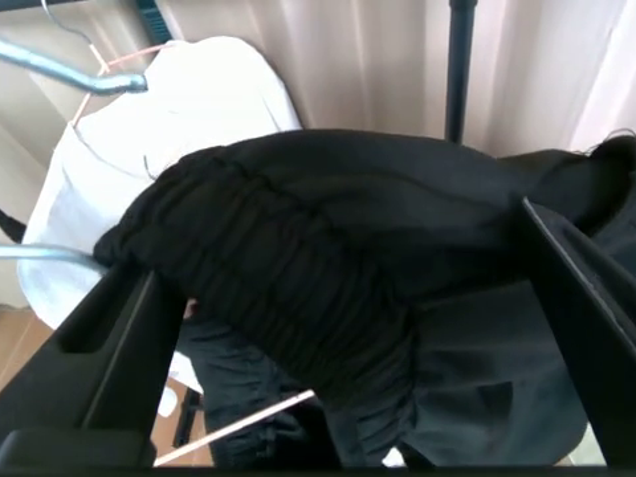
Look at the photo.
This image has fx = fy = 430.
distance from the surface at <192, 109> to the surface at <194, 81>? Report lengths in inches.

Roughly 1.8 in in a straight line.

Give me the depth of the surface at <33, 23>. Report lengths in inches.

The surface at <33, 23> sits about 29.5 in away.

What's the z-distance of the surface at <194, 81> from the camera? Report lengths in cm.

Somewhere near 71.9 cm.

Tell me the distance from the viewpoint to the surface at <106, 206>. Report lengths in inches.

24.7 in.

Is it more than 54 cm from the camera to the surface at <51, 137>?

yes

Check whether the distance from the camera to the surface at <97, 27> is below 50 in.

yes

